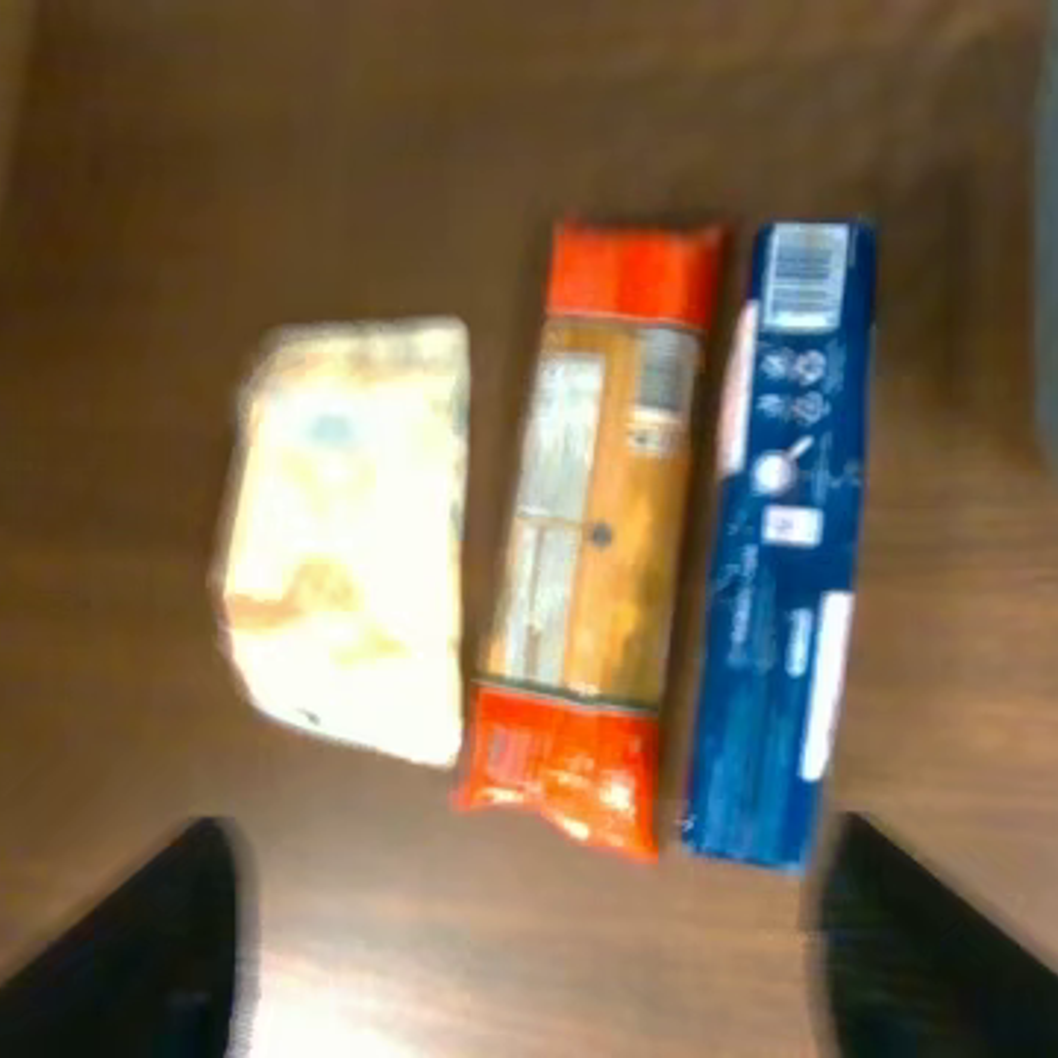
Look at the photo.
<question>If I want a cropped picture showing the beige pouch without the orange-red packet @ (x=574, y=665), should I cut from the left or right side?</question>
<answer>Right</answer>
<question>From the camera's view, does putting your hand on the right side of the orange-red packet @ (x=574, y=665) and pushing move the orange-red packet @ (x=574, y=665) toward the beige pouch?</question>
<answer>Yes</answer>
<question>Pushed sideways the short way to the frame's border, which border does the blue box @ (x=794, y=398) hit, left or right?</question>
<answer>Right</answer>
